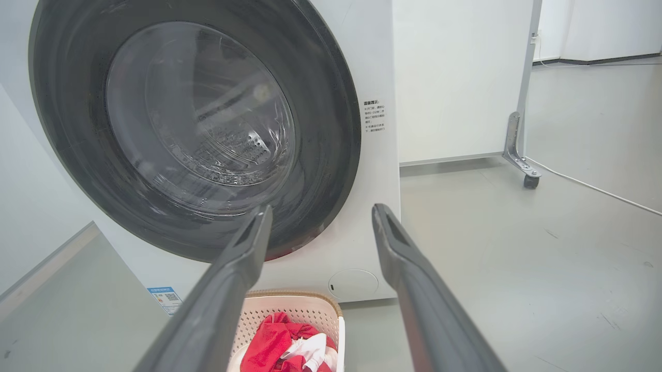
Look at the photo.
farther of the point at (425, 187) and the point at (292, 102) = The point at (425, 187)
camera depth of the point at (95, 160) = 41.1 centimetres
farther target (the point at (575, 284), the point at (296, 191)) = The point at (575, 284)
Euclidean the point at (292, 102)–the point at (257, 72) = 6.9 centimetres
